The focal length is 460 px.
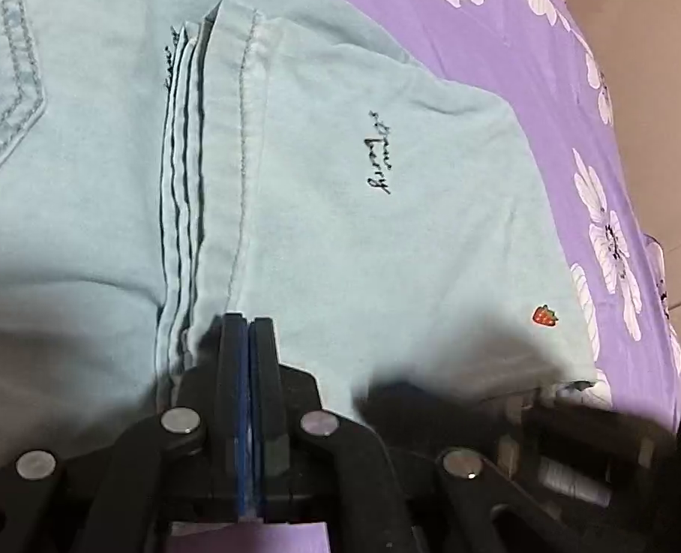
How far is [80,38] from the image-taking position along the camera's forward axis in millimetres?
101

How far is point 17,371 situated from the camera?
0.077 metres

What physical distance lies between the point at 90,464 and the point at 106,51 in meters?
0.109

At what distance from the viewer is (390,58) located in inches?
7.69

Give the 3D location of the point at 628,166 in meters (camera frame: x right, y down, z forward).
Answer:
(0.909, -0.293, 1.190)

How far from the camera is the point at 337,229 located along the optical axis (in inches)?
6.13

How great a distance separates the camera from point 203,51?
0.138 metres

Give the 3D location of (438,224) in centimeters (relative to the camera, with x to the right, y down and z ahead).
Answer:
(4.1, -2.1, 19.0)

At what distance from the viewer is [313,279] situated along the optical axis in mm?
143

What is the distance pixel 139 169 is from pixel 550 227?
22.3 cm

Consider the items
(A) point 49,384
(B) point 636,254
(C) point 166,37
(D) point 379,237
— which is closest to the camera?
(A) point 49,384

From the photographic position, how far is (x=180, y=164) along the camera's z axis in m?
0.122

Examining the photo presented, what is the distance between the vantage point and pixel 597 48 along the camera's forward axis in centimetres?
127.0

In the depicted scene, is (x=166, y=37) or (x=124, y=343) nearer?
(x=124, y=343)

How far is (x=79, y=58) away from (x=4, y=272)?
0.064m

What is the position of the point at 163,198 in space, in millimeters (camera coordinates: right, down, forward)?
(-48, -21, 117)

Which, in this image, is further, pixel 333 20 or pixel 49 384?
pixel 333 20

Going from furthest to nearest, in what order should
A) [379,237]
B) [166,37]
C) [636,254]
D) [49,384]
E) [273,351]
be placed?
[636,254], [379,237], [166,37], [273,351], [49,384]

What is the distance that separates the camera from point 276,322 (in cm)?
13.1

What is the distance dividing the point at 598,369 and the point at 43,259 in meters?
0.375

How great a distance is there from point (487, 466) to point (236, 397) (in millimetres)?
49

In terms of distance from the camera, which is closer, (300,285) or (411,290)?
(300,285)

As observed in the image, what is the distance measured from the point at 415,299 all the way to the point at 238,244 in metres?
0.074
